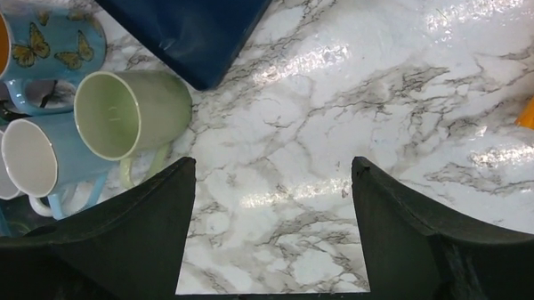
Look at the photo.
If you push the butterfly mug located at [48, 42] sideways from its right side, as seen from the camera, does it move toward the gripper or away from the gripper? Away from the gripper
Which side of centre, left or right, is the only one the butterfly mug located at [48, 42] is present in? Left
